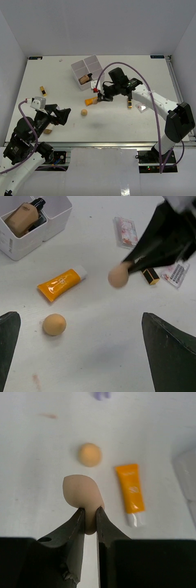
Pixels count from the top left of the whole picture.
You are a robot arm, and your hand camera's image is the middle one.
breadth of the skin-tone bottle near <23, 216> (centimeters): 4
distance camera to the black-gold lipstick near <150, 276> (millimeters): 576
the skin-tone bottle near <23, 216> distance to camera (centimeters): 44
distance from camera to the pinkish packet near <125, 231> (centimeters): 66
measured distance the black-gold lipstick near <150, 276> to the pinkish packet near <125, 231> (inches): 7
